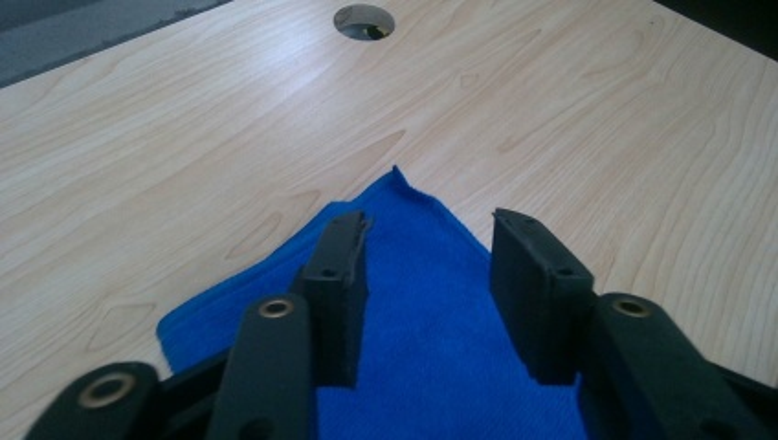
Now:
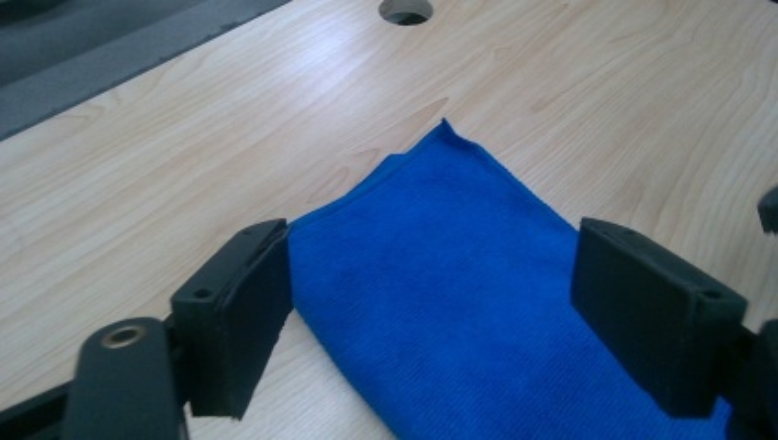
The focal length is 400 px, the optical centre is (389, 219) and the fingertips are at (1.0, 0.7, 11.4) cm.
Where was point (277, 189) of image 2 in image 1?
[191, 238]
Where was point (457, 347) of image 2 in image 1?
out of view
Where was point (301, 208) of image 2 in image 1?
[218, 265]
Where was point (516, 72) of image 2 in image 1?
[483, 104]
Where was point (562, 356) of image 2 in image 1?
out of view
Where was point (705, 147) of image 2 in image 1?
[681, 203]
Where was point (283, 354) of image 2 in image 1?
out of view
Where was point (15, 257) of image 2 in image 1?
out of view
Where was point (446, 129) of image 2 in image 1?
[397, 177]
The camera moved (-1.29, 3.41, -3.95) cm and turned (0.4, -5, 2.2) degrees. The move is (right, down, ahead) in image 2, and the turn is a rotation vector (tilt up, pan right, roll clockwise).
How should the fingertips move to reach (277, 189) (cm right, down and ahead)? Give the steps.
In image 1: (191, 238)
Lens distortion: small
Corrected for the turn = (191, 238) rotated by (-0.4, 5, -2.2) degrees = (234, 247)
Disparity in y = 247 - 189 = 58 px
Pixels from centre = 247 - 219 = 28 px
Depth = (focal length * move down - pixels from centre * move ahead) / disparity = (400 * 3.41 - 28 * (-3.95)) / 58 = (1364 - (-110.6)) / 58 = 1474.6 / 58 = 25.4 cm
Right of the camera = (x - centre x) * depth / focal length = (277 - 389) * 25.4 / 400 = -7.1 cm
Down from the camera = (y - centre y) * depth / focal length = (189 - 219) * 25.4 / 400 = -1.9 cm
From the fingertips = (right, down, depth) - fingertips = (-7.1, -1.9, 25.4) - (1.0, 0.7, 11.4) = (-8.1, -2.6, 14.0) cm
If I closed now, would that point be between the fingertips? no
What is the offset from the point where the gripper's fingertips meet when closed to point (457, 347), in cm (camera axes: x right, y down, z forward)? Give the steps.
In image 1: out of view, so can't triangulate
Depth by eye ≈ 19.7 cm
Right of the camera = (x - centre x) * depth / focal length = (457 - 389) * 19.7 / 400 = 3.3 cm
Down from the camera = (y - centre y) * depth / focal length = (347 - 219) * 19.7 / 400 = 6.3 cm
From the fingertips = (right, down, depth) - fingertips = (3.3, 6.3, 19.7) - (1.0, 0.7, 11.4) = (2.3, 5.6, 8.3) cm
If I closed now, would that point be between the fingertips? no
